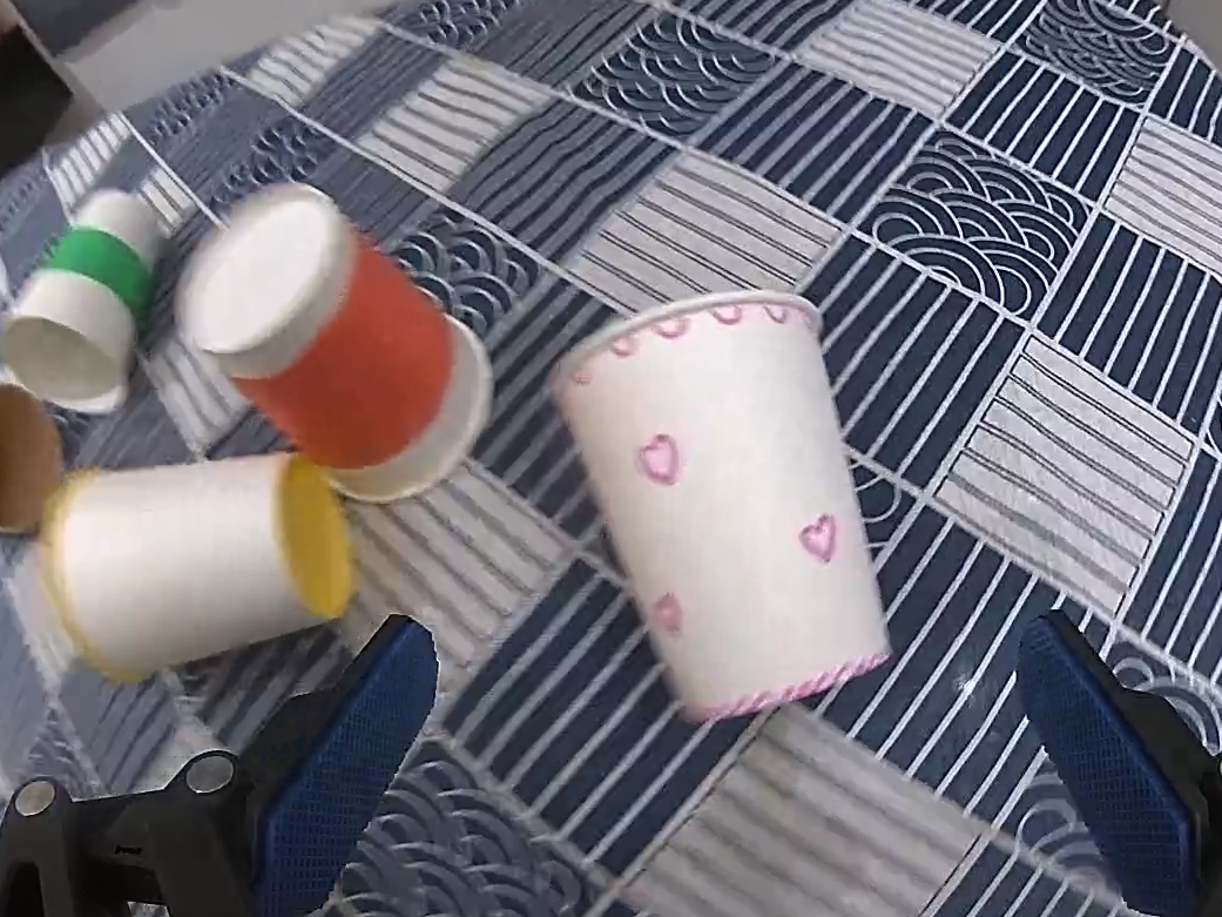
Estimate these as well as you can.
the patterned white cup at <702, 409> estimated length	91 millimetres
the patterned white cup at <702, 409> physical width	56 millimetres
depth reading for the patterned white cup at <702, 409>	155 millimetres
